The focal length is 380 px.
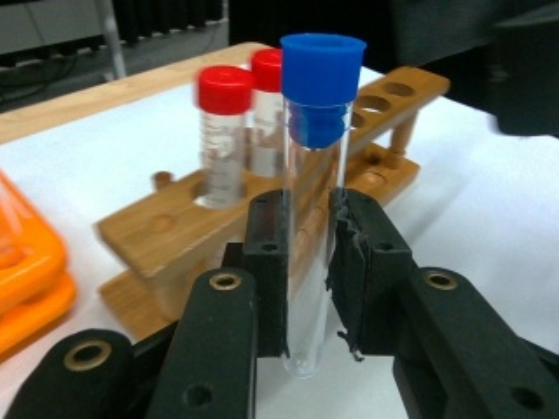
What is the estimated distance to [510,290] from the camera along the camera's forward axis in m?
0.24

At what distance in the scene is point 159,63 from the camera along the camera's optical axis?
1949mm

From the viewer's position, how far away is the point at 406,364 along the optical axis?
0.242 feet

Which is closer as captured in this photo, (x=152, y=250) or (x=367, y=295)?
(x=367, y=295)

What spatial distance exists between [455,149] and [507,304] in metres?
0.17

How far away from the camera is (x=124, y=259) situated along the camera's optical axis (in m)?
0.13

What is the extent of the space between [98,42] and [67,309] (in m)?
2.18

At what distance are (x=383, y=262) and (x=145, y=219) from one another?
3.84 inches

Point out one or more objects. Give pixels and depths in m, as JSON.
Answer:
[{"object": "wooden tube stand", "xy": [166, 231], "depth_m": 0.138}]

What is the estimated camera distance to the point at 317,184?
0.241 feet

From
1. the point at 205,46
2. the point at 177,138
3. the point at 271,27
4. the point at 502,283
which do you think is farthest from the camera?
the point at 205,46

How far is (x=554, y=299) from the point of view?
0.23m

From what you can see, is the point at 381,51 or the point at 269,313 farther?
the point at 381,51

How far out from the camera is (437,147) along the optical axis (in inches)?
14.05

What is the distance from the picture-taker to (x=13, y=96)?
1619mm

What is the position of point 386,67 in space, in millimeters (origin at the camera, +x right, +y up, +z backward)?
(292, 387, -1032)

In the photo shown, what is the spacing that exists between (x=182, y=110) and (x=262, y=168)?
0.790 feet

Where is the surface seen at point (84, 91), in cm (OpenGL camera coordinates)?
(-22.6, 13.7, -43.4)
